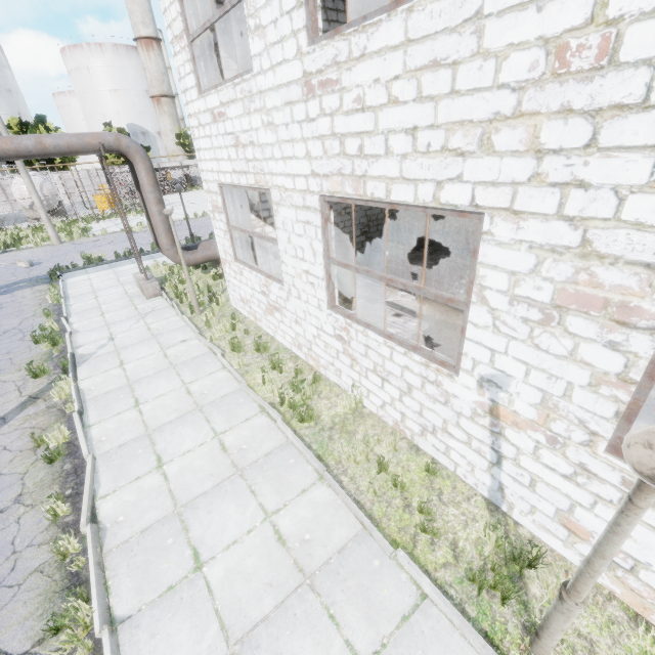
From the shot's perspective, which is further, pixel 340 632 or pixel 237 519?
pixel 237 519

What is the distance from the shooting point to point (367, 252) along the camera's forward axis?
45.9 ft

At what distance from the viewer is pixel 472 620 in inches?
141

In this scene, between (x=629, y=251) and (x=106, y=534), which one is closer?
(x=629, y=251)

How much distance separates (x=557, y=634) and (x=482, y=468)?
72.8 inches

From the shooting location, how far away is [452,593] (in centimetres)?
381

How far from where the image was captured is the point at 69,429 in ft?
21.6

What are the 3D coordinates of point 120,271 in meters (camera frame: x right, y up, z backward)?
(-9.78, 2.63, -15.46)

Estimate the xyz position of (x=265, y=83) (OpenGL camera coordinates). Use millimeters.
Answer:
(-1032, 4070, -5461)

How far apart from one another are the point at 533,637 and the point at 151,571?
443 cm

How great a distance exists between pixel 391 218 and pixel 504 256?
37.9ft

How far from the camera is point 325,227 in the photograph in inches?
221

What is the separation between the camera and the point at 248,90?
5938mm

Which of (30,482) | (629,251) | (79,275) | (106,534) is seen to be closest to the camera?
(629,251)

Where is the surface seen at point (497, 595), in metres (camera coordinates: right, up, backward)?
(1.96, -3.07, -3.76)

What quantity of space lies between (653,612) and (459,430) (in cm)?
248

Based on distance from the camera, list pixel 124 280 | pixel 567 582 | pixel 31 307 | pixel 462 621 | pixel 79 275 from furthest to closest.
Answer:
pixel 79 275 → pixel 124 280 → pixel 31 307 → pixel 462 621 → pixel 567 582

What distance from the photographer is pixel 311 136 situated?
5.02 metres

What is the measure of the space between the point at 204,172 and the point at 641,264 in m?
9.49

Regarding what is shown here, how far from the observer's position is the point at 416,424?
5465mm

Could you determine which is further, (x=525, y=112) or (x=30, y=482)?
(x=30, y=482)

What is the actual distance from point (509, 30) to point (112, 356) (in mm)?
10120

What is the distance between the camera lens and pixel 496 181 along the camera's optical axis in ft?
10.3
